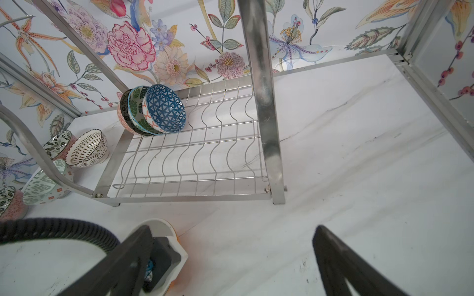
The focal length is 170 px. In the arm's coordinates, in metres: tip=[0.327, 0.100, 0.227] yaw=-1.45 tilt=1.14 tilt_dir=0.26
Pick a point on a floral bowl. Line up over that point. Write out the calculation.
Floral bowl: at (165, 107)
Going straight down, the gripper lands at: (267, 259)
Error right in the image ≈ -0.198 m
Error up in the image ≈ 0.290 m
Image right, in the arm's axes = (cos(yaw), sin(yaw)) = (cos(-1.45), sin(-1.45)) = (0.121, -0.993)
Image up, in the arm's axes = (-sin(yaw), cos(yaw)) = (0.993, 0.121)
Move = error right * image right + error up * image up = -0.198 * (0.121, -0.993) + 0.290 * (0.993, 0.121) = (0.264, 0.232) m
Goal = tip + move = (0.327, 0.100) + (0.264, 0.232) = (0.591, 0.332) m
Distance to move = sqrt(0.264^2 + 0.232^2) = 0.351 m
Lined up already (within 0.02 m)? 0.351 >= 0.02, so no
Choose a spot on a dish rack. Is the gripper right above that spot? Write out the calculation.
Dish rack: at (218, 160)
Going straight down, the gripper lands at: (267, 259)
Error right in the image ≈ -0.088 m
Error up in the image ≈ 0.179 m
Image right, in the arm's axes = (cos(yaw), sin(yaw)) = (cos(-1.45), sin(-1.45)) = (0.121, -0.993)
Image up, in the arm's axes = (-sin(yaw), cos(yaw)) = (0.993, 0.121)
Move = error right * image right + error up * image up = -0.088 * (0.121, -0.993) + 0.179 * (0.993, 0.121) = (0.167, 0.109) m
Goal = tip + move = (0.327, 0.100) + (0.167, 0.109) = (0.494, 0.209) m
Distance to move = sqrt(0.167^2 + 0.109^2) = 0.199 m
Lined up (within 0.02 m)? 0.199 >= 0.02, so no
